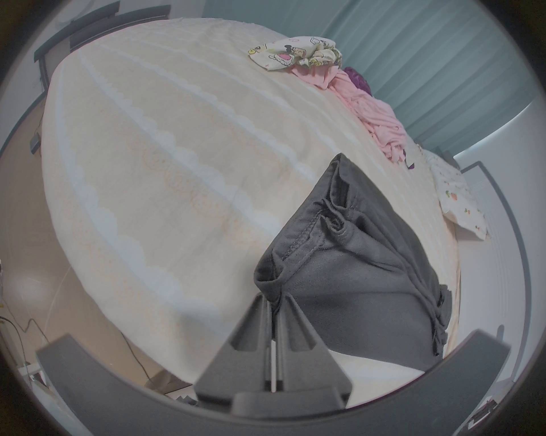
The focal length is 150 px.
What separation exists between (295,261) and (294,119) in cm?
17.6

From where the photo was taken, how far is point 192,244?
0.284 feet

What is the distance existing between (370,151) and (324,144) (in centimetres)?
14.5

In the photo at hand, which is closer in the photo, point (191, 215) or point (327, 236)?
point (191, 215)

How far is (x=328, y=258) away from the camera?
0.117 meters

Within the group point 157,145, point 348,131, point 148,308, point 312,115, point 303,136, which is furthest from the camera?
point 348,131

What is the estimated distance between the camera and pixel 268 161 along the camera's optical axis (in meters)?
0.134

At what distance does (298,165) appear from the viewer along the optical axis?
0.149 meters

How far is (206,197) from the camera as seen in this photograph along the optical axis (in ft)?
0.329

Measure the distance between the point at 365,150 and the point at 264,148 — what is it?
0.212 m

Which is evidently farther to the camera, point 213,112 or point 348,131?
point 348,131

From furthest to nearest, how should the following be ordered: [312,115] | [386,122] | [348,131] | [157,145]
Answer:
[386,122] → [348,131] → [312,115] → [157,145]

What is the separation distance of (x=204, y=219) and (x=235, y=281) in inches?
1.81

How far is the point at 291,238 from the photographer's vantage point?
0.113 m

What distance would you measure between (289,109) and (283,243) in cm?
18.4

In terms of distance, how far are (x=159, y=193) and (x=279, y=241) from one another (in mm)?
94

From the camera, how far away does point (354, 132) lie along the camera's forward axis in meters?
0.240

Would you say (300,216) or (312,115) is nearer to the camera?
(300,216)

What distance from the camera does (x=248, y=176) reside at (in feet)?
0.394

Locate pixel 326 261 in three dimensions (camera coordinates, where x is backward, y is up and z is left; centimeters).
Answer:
(-11.6, -3.6, -4.5)

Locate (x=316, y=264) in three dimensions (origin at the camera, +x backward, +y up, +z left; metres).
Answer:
(-0.112, -0.037, -0.035)

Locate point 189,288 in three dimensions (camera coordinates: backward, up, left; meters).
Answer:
(-0.078, -0.043, 0.051)

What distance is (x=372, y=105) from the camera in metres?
0.263
